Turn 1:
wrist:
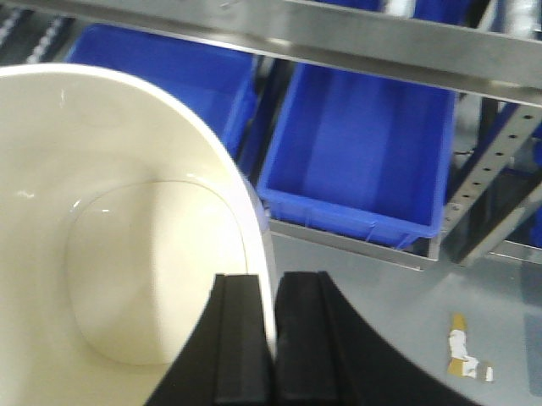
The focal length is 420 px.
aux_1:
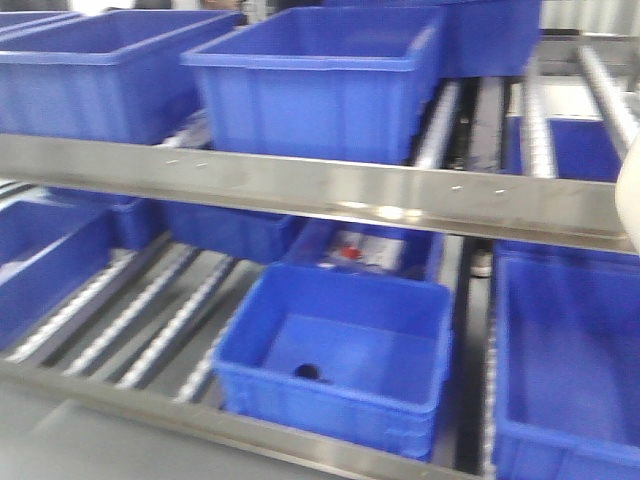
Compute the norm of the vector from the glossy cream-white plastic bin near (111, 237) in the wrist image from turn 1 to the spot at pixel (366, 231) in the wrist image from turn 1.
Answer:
About 709 mm
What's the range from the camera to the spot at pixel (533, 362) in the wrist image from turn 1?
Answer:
About 1016 mm
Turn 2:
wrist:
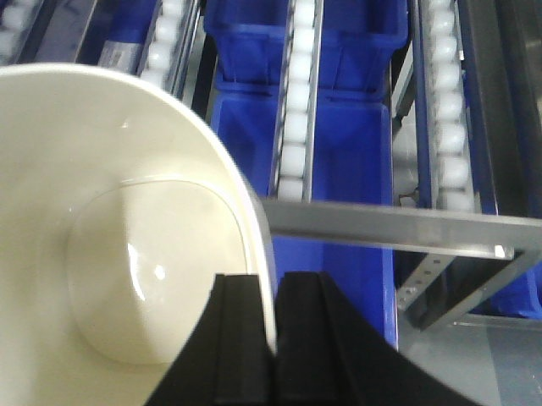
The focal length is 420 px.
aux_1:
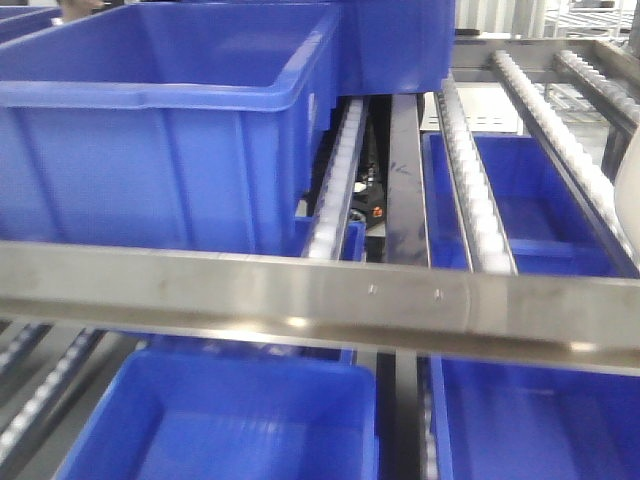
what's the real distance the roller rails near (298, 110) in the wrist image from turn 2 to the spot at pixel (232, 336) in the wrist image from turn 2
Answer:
About 372 mm
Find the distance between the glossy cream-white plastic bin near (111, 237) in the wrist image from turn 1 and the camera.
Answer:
About 185 mm
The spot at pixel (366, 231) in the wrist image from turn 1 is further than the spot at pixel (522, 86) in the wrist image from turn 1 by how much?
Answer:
About 346 mm
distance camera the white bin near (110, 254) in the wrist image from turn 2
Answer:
About 196 mm
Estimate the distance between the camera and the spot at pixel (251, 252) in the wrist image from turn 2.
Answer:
About 125 mm
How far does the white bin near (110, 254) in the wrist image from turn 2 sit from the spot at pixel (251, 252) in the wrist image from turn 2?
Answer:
About 100 mm
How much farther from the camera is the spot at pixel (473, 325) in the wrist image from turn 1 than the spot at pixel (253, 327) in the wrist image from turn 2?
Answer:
956 mm
